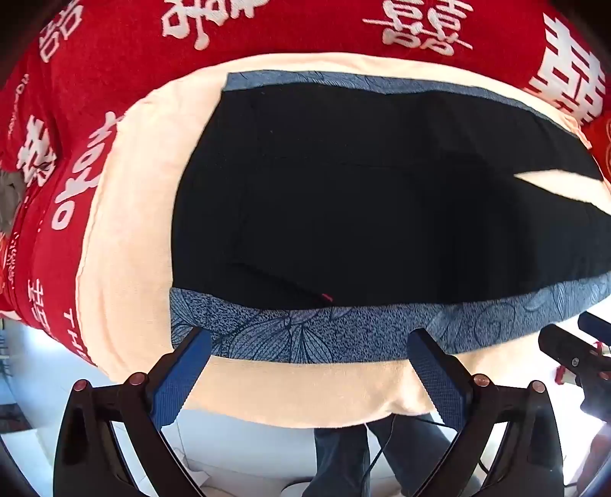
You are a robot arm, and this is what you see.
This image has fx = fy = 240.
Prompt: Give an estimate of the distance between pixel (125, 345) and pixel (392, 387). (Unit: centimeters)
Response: Roughly 31.2 cm.

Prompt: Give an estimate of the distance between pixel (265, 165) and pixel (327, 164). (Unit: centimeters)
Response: Roughly 5.7 cm.

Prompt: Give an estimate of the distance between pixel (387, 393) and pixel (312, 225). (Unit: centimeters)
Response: Roughly 17.0 cm.

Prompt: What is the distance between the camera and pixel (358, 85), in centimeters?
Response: I'd say 25.4 cm.

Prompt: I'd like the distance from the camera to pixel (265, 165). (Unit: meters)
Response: Depth: 0.202 m.

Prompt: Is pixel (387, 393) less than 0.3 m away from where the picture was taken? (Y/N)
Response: Y

